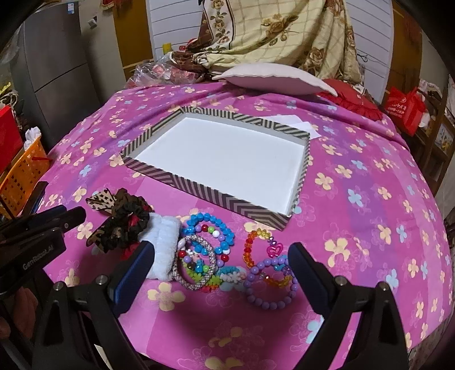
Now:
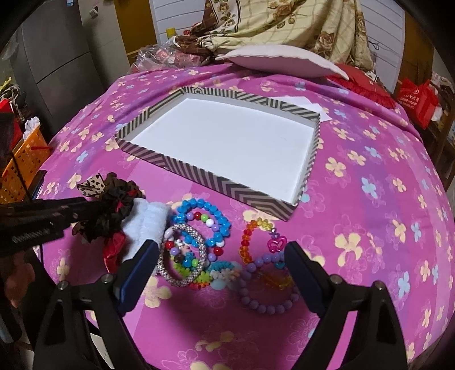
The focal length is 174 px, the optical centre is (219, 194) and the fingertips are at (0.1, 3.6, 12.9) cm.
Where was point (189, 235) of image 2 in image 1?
[199, 245]
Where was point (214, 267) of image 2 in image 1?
[222, 271]
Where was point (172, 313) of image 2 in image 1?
[186, 314]
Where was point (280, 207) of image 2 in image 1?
[277, 218]
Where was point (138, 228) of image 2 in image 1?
[154, 240]
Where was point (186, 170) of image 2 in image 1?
[193, 188]
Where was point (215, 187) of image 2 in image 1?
[219, 203]
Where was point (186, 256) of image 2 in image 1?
[197, 263]
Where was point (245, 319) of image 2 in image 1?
[251, 315]
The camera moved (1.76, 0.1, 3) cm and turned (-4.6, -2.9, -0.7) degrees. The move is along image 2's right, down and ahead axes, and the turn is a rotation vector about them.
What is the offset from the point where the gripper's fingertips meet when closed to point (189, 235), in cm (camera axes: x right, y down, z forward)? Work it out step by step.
Same point in image 1: (199, 245)
Lens distortion: small
With the camera's turn undone = (199, 245) rotated by (4.6, 2.9, 0.7) degrees = (208, 230)
Shift in x = 208 - 189 = 19 px
Pixels from centre = 208 - 219 = -11 px
Depth = (focal length * move right - pixels from centre * move ahead) / shift = (174 * 1.76 - (-11) * 3) / 19 = (306.24 - (-33)) / 19 = 339.24 / 19 = 17.9 cm
Right of the camera: about -3.2 cm
Down from the camera: about 4.3 cm
Offset = (right, down, depth) - fingertips = (-3.2, 4.3, 17.9) - (0.1, 3.6, 12.9) = (-3.3, 0.7, 5.0) cm
Would closing now pinch that exact spot? no
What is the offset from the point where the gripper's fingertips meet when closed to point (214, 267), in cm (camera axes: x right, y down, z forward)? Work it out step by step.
Same point in image 1: (222, 271)
Lens distortion: small
With the camera's turn undone = (222, 271) rotated by (4.6, 2.9, 0.7) degrees = (230, 255)
Shift in x = 230 - 214 = 16 px
Pixels from centre = 230 - 219 = 11 px
Depth = (focal length * move right - pixels from centre * move ahead) / shift = (174 * 1.76 - 11 * 3) / 16 = (306.24 - 33) / 16 = 273.24 / 16 = 17.1 cm
Right of the camera: about -0.5 cm
Down from the camera: about 7.5 cm
Offset = (right, down, depth) - fingertips = (-0.5, 7.5, 17.1) - (0.1, 3.6, 12.9) = (-0.6, 3.9, 4.2) cm
Would closing now pinch that exact spot? no
